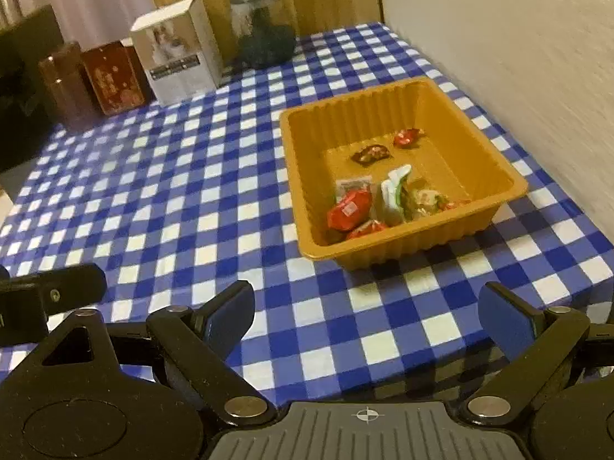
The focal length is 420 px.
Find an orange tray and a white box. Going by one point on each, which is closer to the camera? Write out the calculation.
Orange tray: at (455, 158), depth ~ 49.3 cm
White box: at (174, 43), depth ~ 72.4 cm
Compare the depths: 49.3 < 72.4
Closer: orange tray
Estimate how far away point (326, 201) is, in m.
0.490
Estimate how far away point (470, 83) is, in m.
0.634
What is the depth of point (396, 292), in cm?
38.6
